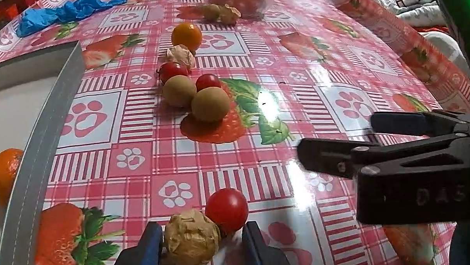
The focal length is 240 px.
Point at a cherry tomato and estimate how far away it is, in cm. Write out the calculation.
Pixel: (207, 80)
Edges: (195, 83), (219, 79)
Size in the image = √((219 − 195)² + (83 − 79)²) = 24 px
True size ≈ 1.9 cm
Depth = focal length × true size ÷ size in the image = 240 × 1.9 ÷ 24 = 19.0 cm
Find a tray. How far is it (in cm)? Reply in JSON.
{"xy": [17, 103], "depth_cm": 19.2}
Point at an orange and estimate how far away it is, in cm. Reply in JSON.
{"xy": [0, 175], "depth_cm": 10.7}
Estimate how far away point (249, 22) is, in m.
0.309
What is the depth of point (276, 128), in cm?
17.8
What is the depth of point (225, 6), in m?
0.279
